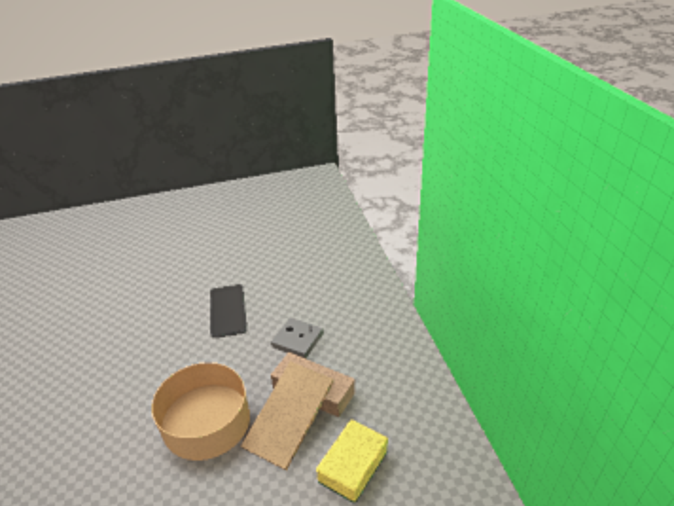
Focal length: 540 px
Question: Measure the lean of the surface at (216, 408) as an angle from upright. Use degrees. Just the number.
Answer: 90

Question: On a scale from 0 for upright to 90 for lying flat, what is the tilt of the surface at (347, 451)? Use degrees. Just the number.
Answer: 90

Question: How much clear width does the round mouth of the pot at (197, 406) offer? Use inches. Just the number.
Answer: 5.6

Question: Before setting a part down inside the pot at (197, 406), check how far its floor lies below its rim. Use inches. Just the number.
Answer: 2.2

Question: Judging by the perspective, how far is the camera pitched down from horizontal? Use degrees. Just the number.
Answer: 37

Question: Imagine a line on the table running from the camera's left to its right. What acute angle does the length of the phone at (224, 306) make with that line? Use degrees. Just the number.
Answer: 79

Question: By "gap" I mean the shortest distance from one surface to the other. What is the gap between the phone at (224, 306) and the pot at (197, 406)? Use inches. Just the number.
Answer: 4.5

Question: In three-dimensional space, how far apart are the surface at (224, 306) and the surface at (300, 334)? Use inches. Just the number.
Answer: 7.2

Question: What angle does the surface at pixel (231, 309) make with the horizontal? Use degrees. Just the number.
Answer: 0

